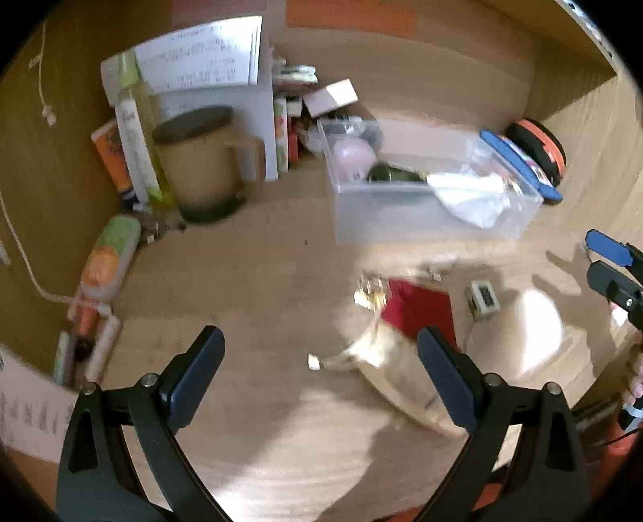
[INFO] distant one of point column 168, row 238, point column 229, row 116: point column 168, row 238
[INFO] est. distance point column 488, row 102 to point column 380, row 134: 31.3cm
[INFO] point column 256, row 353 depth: 17.3cm
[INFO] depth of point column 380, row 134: 30.1cm
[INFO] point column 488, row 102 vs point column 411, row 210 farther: point column 488, row 102
